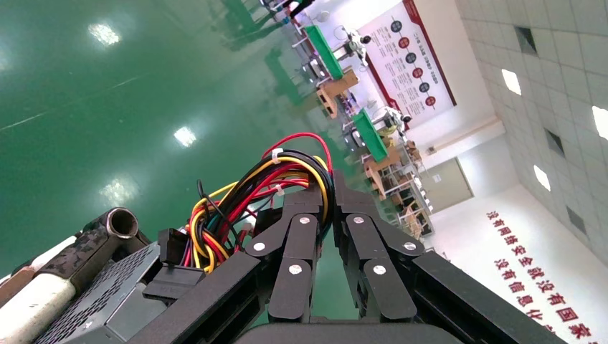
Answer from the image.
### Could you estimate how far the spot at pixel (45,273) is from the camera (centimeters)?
20.7 centimeters.

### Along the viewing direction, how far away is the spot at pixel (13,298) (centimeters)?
19.6 centimeters.

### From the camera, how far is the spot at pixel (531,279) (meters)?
4.822 meters.

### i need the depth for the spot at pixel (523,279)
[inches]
191.9 inches.

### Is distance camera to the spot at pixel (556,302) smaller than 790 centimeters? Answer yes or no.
Yes.

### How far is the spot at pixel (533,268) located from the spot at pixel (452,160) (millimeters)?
2159 millimeters.

